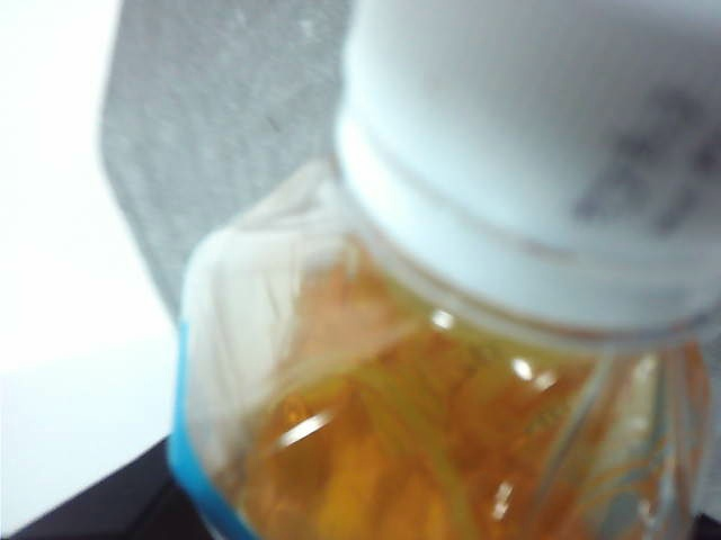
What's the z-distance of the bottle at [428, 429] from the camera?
15.8 cm.
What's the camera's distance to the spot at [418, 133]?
29.1 cm.
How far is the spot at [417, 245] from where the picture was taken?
28.2 cm.
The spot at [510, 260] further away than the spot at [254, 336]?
Yes.
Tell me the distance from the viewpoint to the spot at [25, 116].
57.5 cm.
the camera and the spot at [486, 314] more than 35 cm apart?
No.
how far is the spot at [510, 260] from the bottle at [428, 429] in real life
13.4 cm.
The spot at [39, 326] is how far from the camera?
71.5 cm.
